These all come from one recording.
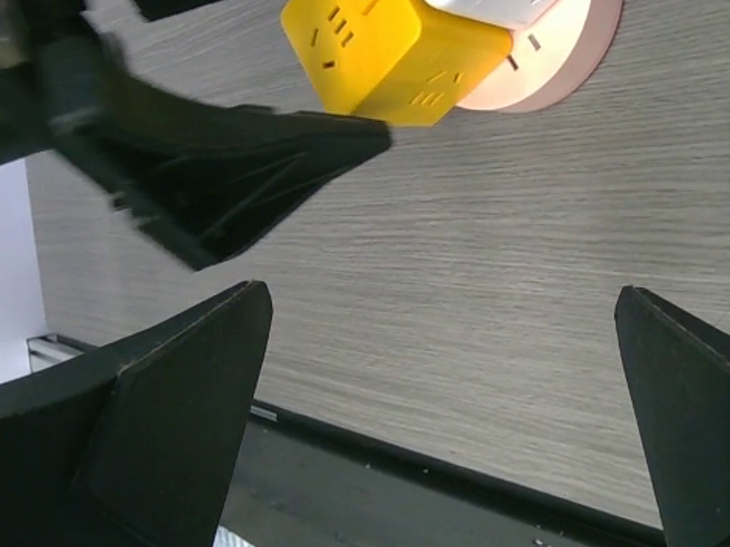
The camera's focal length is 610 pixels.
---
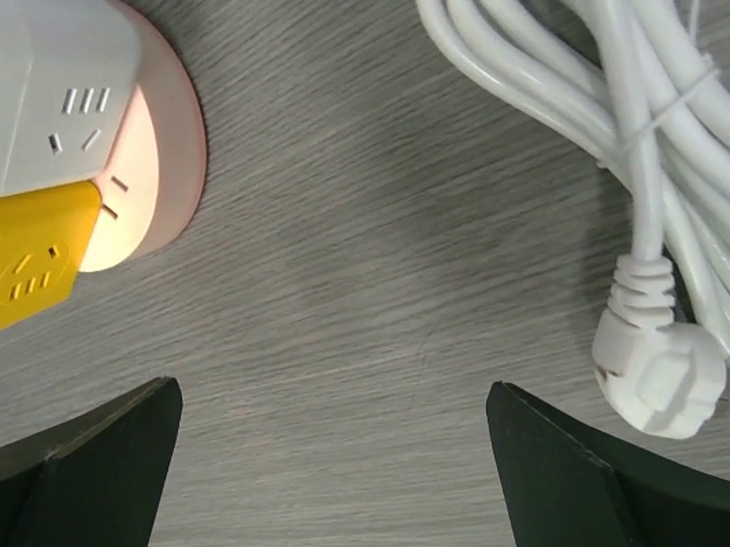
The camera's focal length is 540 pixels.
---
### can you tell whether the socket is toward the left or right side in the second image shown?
Left

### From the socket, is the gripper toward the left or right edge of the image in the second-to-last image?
Left

